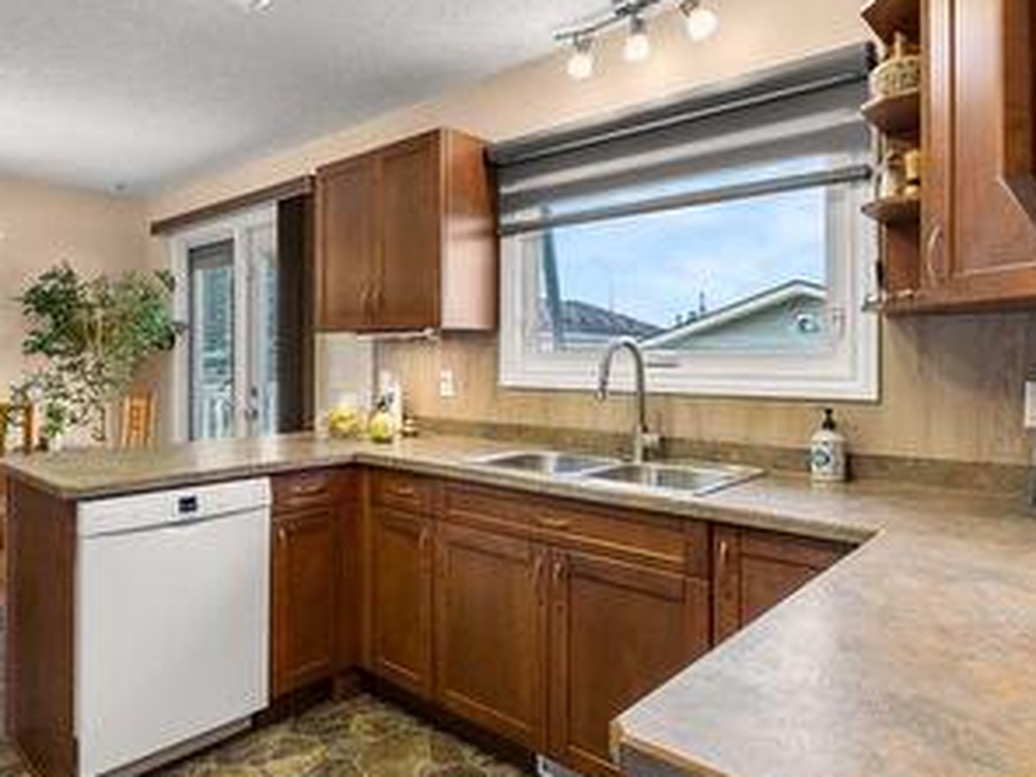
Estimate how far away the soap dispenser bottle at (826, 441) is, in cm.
214.8
